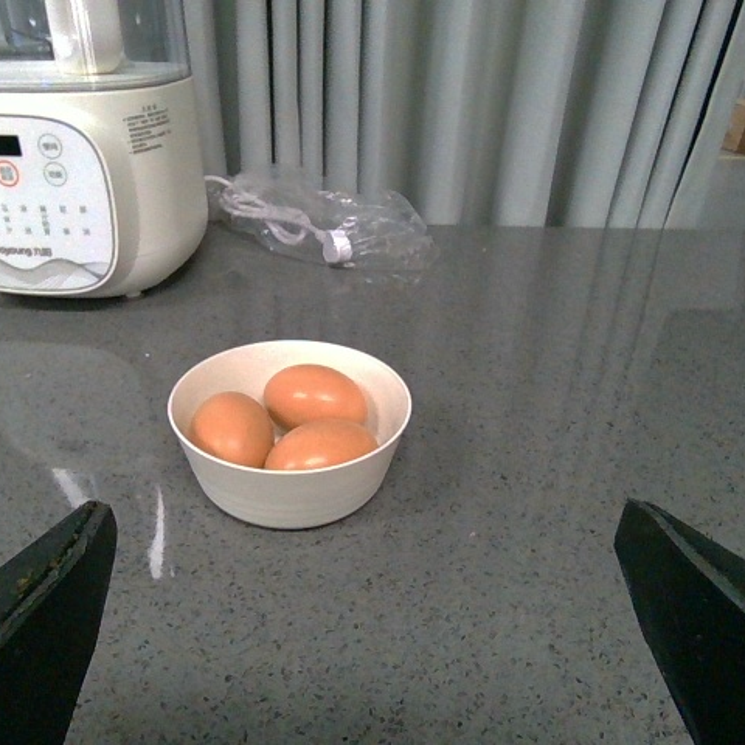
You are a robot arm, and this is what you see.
- TCP lateral offset to the white bowl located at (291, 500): Left 1.4 cm.
- end effector lateral offset to the appliance: Left 18.2 cm.
- lateral correction for the egg located at (232, 427): Left.
